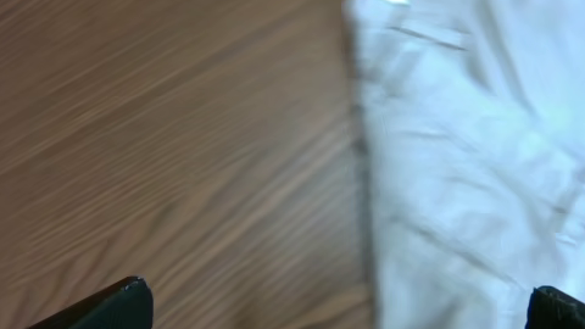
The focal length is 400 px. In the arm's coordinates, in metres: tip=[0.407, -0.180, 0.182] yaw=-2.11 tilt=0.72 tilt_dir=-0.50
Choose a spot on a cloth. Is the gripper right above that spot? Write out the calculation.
Cloth: pixel (545, 74)
Where the gripper would land: (348, 280)
Error right in the image ≈ 0.153 m
Error up in the image ≈ 0.156 m
Image right, in the arm's axes = (cos(yaw), sin(yaw)) = (cos(-2.11), sin(-2.11)) = (-0.513, -0.858)
Image up, in the arm's axes = (-sin(yaw), cos(yaw)) = (0.858, -0.513)
Move = error right × image right + error up × image up = 0.153 × (-0.513, -0.858) + 0.156 × (0.858, -0.513) = (0.055, -0.211) m
Target = tip + move = (0.407, -0.180) + (0.055, -0.211) = (0.462, -0.391) m
Distance to move = √(0.055² + (-0.211)²) = 0.218 m
Lined up (within 0.02 m)? 0.218 ≥ 0.02, so no
